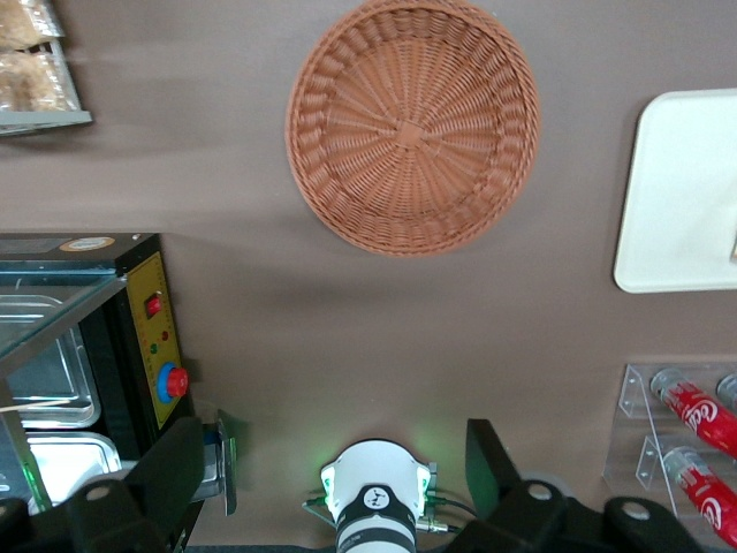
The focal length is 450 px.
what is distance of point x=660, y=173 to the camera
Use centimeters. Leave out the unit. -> 58.3
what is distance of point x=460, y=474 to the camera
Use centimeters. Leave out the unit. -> 78.1
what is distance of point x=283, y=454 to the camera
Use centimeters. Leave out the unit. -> 76.9
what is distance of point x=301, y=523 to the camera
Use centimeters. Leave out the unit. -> 83.0
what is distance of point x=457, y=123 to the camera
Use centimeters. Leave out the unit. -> 54.9
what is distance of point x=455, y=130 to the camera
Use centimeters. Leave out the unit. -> 55.2
